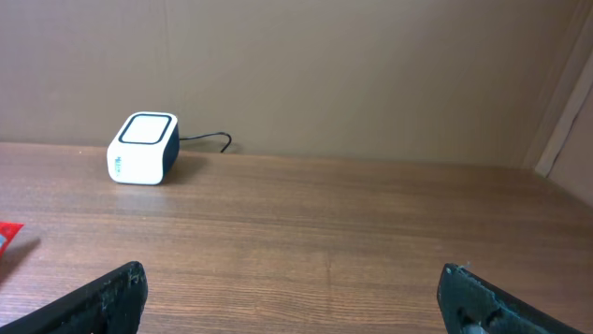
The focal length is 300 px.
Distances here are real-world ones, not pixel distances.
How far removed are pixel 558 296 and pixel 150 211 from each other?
51.5 centimetres

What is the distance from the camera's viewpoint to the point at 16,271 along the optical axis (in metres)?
0.317

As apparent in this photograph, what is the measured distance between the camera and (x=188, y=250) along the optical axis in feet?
1.193

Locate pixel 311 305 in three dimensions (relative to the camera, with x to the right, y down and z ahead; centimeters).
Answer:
(1.6, 13.9, 30.5)

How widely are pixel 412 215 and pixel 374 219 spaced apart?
64 mm

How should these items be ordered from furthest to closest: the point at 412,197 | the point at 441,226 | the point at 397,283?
the point at 412,197, the point at 441,226, the point at 397,283

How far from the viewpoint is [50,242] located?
0.359 metres

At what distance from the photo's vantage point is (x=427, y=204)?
0.497m

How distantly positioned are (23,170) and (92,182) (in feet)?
0.442

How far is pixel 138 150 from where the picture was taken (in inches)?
18.59

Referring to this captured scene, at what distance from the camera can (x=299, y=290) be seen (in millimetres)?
321

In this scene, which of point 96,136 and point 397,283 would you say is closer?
point 397,283

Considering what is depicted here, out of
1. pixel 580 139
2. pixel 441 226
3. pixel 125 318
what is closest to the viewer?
pixel 125 318

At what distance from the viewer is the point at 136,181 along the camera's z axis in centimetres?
48.9

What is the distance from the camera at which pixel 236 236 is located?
15.53 inches

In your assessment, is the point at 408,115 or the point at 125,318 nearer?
the point at 125,318

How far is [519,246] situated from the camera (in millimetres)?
413

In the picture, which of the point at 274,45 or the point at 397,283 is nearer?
the point at 397,283

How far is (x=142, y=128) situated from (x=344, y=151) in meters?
0.384

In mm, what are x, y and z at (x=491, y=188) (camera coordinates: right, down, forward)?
(360, 40, 561)

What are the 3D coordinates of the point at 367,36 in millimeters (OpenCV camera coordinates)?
(126, -235, 542)

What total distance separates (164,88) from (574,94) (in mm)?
788

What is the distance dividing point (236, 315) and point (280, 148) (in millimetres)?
387
